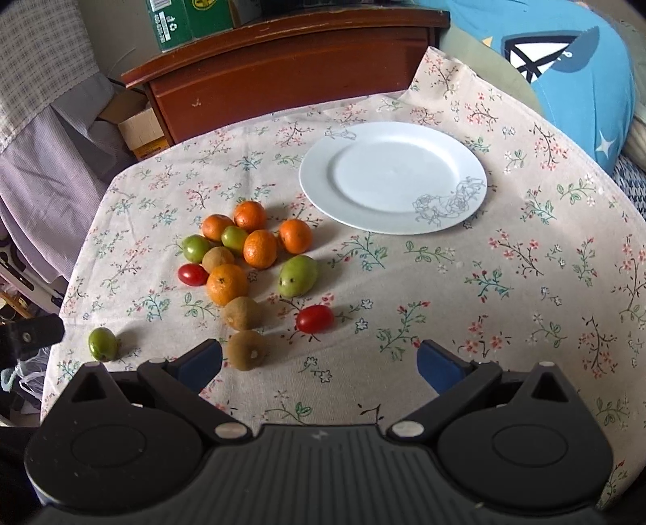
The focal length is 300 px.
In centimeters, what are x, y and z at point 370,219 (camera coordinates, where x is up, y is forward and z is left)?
(4.7, 26.3, -4.6)

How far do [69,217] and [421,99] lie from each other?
73.0 cm

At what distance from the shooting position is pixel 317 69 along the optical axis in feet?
1.217

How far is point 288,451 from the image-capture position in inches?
2.00

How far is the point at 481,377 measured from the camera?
0.245ft

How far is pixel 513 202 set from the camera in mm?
268

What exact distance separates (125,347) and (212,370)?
0.177 meters

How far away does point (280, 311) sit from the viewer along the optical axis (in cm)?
23.5

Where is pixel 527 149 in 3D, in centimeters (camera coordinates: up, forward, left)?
(13.6, 25.4, -23.1)

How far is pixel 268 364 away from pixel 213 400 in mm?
49

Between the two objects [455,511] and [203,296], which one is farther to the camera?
[203,296]

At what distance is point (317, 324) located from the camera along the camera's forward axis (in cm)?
21.0

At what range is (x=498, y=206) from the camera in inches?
10.47

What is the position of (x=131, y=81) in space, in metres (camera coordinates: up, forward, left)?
(0.278, 0.309, 0.274)

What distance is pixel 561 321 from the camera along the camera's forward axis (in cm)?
18.4

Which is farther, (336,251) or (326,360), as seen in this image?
(336,251)

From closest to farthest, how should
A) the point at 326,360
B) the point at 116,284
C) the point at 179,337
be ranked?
the point at 326,360 → the point at 179,337 → the point at 116,284

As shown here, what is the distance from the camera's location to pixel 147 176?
0.404m

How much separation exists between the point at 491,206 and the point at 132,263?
0.393 m

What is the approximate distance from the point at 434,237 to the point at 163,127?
438 mm

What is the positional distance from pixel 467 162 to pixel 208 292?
0.991 ft

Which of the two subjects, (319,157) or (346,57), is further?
(346,57)

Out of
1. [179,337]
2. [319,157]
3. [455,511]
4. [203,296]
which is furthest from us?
[319,157]
